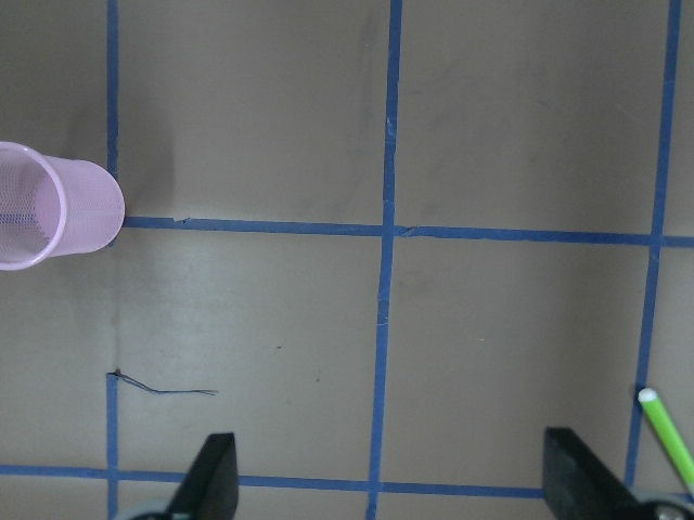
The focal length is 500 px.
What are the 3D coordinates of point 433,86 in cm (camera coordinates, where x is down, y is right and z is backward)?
(-15.0, 7.2, -43.5)

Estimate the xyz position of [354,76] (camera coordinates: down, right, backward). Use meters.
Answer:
(-0.159, 0.004, -0.435)

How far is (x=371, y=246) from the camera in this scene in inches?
17.70

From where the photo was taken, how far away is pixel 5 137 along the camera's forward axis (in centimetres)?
44.4

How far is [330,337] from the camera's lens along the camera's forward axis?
0.46 m

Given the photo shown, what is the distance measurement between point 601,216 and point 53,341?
0.51m

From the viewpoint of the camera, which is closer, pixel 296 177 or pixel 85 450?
pixel 296 177

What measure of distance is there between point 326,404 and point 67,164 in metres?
0.29

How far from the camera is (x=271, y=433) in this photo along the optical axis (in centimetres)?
46.9

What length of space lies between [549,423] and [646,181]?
23.3 cm

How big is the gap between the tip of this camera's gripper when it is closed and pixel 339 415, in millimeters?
319

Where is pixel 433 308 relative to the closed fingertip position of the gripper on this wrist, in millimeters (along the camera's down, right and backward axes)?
(-14, 64, -295)

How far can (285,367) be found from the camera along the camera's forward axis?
46.2 cm

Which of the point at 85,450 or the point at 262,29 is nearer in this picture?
the point at 262,29

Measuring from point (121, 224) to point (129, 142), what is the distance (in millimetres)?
73

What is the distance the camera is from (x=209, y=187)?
446 mm

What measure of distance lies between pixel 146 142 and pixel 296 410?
0.28m

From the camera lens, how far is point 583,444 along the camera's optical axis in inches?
5.20

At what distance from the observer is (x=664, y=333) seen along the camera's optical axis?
0.45 meters

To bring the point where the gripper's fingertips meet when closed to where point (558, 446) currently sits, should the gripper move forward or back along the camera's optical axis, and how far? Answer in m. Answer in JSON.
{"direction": "back", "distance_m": 0.026}

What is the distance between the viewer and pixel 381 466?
471 mm

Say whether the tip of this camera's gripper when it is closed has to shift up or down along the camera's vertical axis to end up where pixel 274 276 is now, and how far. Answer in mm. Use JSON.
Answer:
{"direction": "up", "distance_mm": 43}

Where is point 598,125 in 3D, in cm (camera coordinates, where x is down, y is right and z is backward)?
(-11.7, 21.5, -43.6)

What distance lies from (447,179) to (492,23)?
0.448ft
